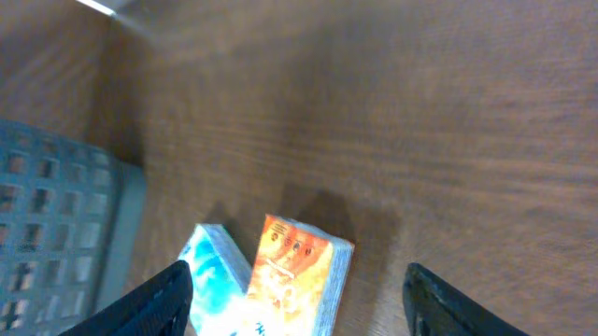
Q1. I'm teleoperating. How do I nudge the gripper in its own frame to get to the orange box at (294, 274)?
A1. left 0.1 centimeters; down 4.6 centimeters; forward 4.9 centimeters

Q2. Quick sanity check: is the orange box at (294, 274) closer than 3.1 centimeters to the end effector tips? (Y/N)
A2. N

